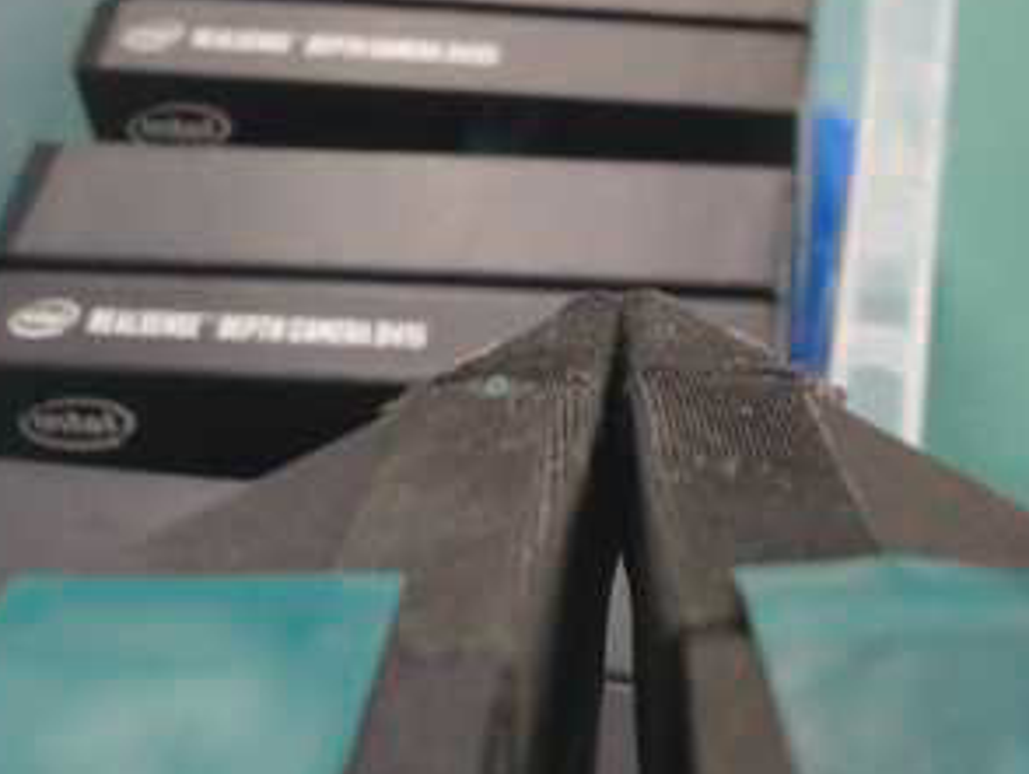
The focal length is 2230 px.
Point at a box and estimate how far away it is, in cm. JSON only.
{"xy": [176, 68], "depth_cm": 41.8}
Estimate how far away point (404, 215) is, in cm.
38.9
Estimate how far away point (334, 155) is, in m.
0.400
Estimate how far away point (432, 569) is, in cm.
9.7
